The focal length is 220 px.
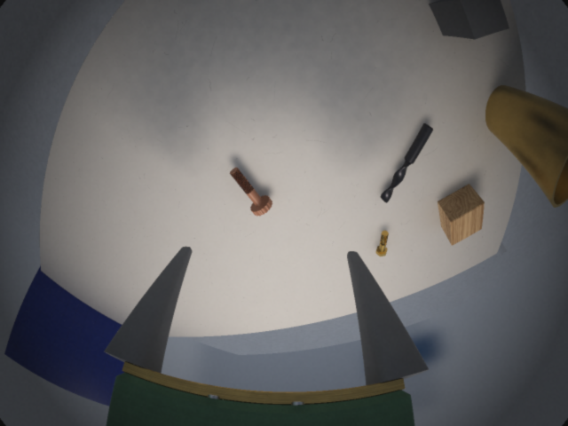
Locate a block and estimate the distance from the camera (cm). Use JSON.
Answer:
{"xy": [461, 214], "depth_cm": 16.1}

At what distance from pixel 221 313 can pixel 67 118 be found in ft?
1.337

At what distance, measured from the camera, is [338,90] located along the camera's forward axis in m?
0.127

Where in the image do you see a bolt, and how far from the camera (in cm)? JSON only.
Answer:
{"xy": [258, 202], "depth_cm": 17.8}

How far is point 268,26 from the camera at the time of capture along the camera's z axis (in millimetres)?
98

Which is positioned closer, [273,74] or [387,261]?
[273,74]

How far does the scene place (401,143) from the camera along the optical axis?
150mm

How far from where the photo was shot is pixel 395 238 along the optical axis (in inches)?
8.96

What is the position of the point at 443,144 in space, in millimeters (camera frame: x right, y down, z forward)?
(137, -59, 146)

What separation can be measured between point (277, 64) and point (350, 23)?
55 mm

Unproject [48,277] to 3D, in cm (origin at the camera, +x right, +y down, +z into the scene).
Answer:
(-87.0, 23.8, 43.7)

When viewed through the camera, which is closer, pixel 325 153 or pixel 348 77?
pixel 348 77

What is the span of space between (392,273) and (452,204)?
14.6cm

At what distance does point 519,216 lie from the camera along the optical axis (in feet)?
4.536

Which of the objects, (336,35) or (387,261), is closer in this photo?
(336,35)

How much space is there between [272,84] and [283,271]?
0.707ft

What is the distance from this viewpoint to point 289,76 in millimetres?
122

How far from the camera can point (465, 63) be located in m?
0.095

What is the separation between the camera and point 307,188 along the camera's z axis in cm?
18.3
